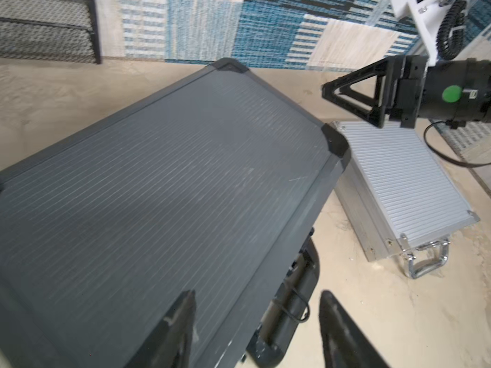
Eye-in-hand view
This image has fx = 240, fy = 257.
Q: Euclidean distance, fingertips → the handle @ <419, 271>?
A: 38.0cm
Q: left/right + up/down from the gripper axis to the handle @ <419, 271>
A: right by 25.0cm, down by 21.2cm
